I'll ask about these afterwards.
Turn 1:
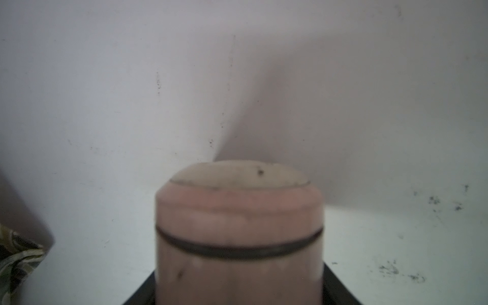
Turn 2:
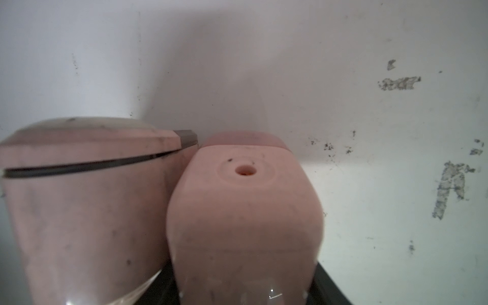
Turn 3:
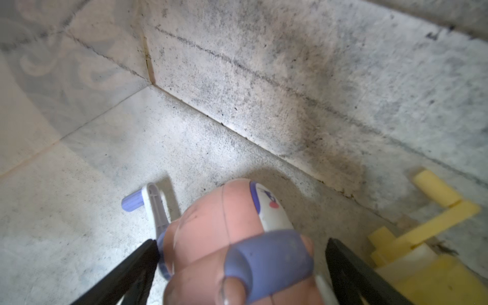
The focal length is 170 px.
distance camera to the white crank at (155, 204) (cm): 12
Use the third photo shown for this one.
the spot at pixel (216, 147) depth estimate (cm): 15
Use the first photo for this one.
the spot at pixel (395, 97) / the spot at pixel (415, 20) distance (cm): 5
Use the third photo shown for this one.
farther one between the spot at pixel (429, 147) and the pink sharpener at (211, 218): spot at pixel (429, 147)
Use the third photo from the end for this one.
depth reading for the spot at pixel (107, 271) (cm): 13
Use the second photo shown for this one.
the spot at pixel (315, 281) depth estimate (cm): 6
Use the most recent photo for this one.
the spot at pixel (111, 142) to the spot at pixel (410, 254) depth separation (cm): 4
